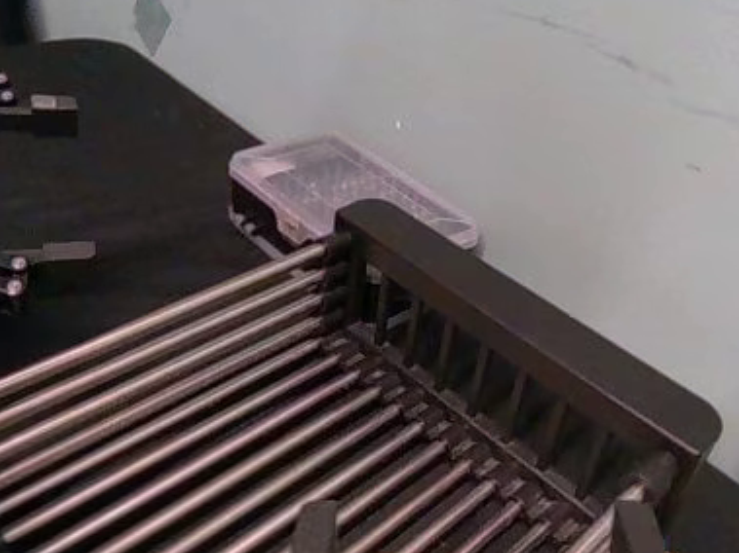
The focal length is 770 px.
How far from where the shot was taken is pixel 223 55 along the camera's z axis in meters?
0.684

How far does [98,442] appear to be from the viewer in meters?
0.363

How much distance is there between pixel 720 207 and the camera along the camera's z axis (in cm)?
35.2

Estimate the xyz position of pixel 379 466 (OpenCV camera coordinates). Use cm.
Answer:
(0.5, 9.2, 36.9)

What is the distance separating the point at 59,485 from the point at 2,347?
11.7 cm

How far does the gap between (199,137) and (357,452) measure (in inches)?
14.66

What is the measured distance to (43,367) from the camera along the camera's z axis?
0.315 meters

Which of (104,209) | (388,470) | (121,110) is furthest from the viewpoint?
(121,110)

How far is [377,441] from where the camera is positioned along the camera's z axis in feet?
1.269

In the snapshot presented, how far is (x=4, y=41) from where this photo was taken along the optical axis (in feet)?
3.152

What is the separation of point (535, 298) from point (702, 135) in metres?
0.111

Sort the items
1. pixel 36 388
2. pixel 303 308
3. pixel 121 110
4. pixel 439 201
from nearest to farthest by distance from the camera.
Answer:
pixel 36 388 < pixel 303 308 < pixel 439 201 < pixel 121 110

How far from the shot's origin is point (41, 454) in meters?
0.338

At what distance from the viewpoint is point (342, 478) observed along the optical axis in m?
0.354

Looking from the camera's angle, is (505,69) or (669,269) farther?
(505,69)

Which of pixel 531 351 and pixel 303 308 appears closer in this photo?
pixel 531 351

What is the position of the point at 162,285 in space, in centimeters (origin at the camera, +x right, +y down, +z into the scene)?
(-12.6, 0.6, 48.7)

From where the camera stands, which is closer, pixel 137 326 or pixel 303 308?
pixel 137 326

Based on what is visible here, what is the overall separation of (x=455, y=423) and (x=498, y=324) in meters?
0.074

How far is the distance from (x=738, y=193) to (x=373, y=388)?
0.205m

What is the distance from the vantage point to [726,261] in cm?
35.7

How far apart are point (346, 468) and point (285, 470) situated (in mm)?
28

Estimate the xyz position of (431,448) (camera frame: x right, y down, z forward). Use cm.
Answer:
(3.1, 8.4, 37.1)
